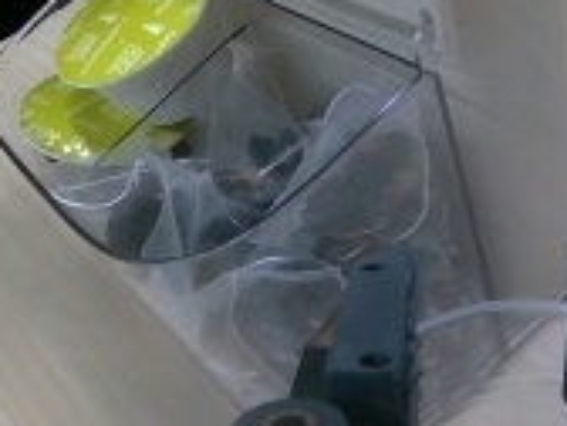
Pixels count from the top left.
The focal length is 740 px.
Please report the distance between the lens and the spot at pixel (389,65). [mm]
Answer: 170 mm
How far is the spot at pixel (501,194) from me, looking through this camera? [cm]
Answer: 18.8 cm
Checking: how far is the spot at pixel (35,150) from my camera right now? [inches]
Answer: 9.5 in
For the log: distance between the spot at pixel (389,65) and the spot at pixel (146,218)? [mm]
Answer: 76 mm
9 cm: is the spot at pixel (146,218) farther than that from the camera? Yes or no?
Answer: yes
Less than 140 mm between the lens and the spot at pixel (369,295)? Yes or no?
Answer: yes
